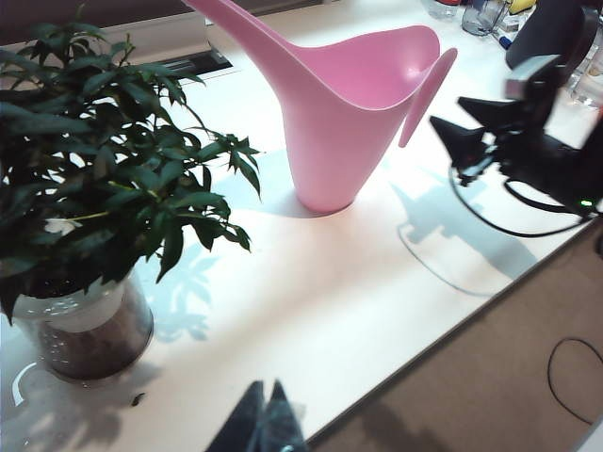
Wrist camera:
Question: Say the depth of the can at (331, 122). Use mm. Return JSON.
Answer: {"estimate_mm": 436}

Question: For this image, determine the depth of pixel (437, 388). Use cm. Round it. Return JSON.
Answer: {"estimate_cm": 125}

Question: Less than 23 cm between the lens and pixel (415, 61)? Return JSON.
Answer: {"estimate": false}

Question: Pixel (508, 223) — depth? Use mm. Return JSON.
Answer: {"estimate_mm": 618}

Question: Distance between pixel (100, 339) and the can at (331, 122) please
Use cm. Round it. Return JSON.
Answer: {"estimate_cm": 29}

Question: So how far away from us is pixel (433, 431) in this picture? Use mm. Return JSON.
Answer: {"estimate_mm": 1169}

